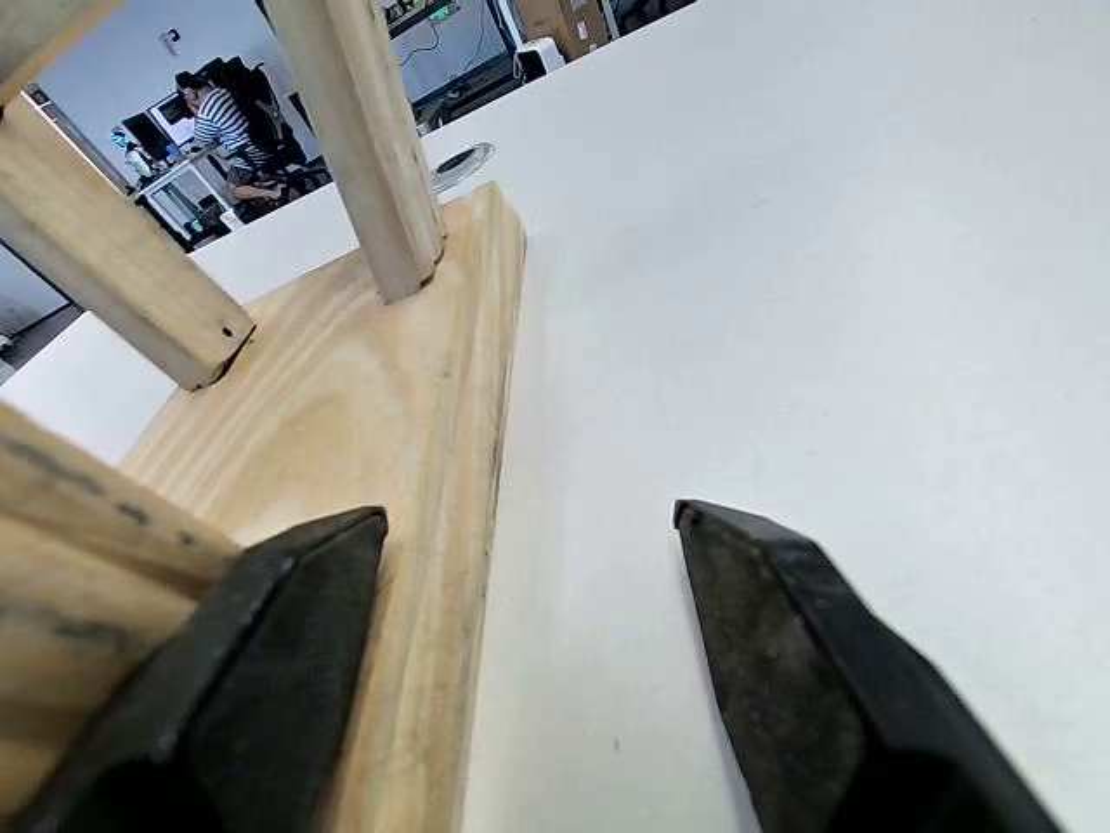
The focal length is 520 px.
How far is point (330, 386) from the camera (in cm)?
16.3
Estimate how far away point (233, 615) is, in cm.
6.0
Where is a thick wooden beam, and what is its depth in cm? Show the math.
Pixel: (94, 243)
Endpoints: (65, 290), (142, 210)
Size in pixels = sqrt((142 - 65)**2 + (290 - 210)**2) = 111 px
Real size ~ 4.4 cm
Distance = focal length * real size / size in pixels = 520 * 4.4 / 111 = 20.6 cm
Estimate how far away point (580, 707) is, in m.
0.093
